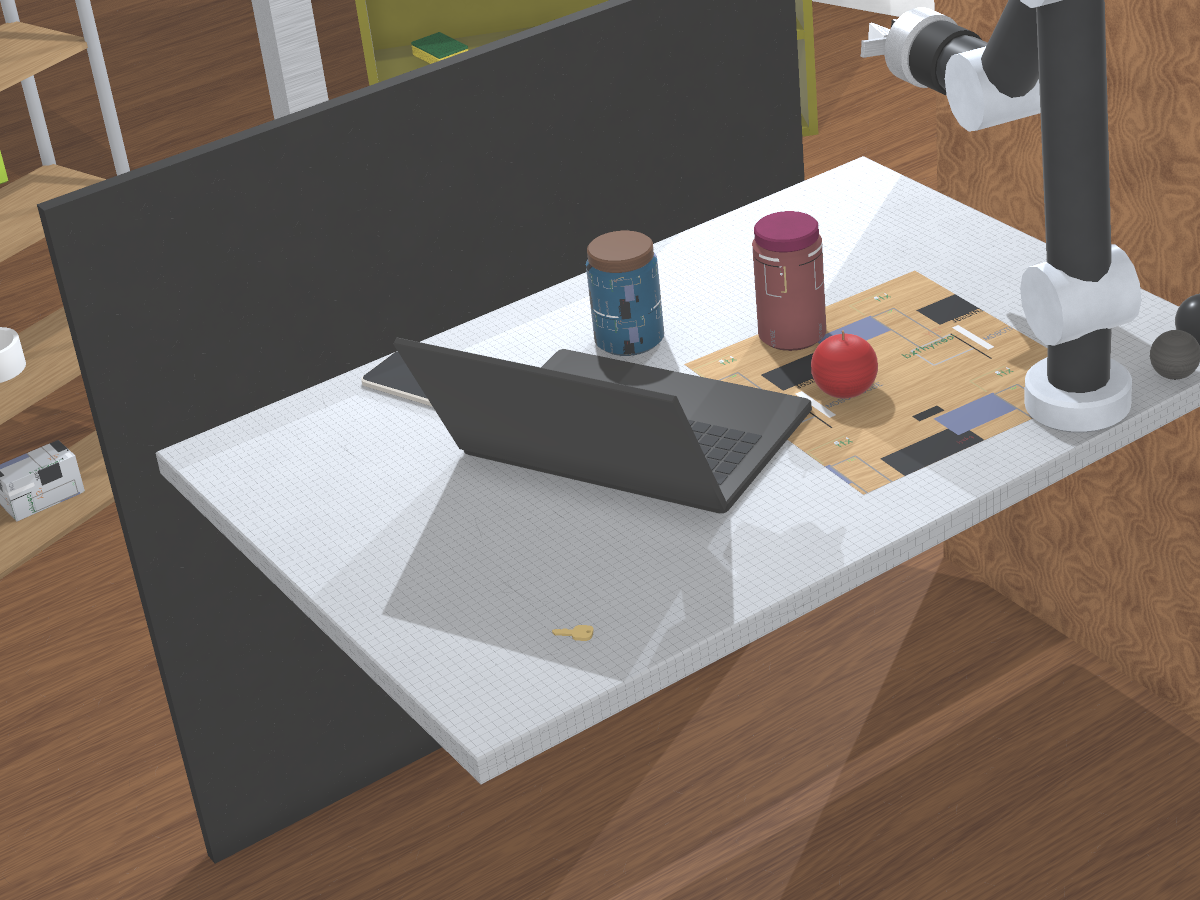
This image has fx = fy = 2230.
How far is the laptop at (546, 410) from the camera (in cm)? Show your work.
True size ≈ 35.4 cm
Edges: (419, 385), (772, 457)
Apparent size = sqrt((772 - 419)^2 + (457 - 385)^2) = 360 px
Depth = focal length * true size / apparent size = 2230 * 35.4 / 360 = 219.3 cm
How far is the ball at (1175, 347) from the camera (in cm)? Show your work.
True size ≈ 4.9 cm
Edges: (1175, 330), (1175, 379)
Apparent size = 379 - 330 = 49 px
Depth = focal length * true size / apparent size = 2230 * 4.9 / 49 = 223.0 cm
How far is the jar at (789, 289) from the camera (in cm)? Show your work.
True size ≈ 14.7 cm
Edges: (784, 211), (794, 350)
Apparent size = sqrt((794 - 784)^2 + (350 - 211)^2) = 139 px
Depth = focal length * true size / apparent size = 2230 * 14.7 / 139 = 235.8 cm
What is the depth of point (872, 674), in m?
2.993
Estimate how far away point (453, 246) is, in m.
2.627
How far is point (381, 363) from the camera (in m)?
2.435
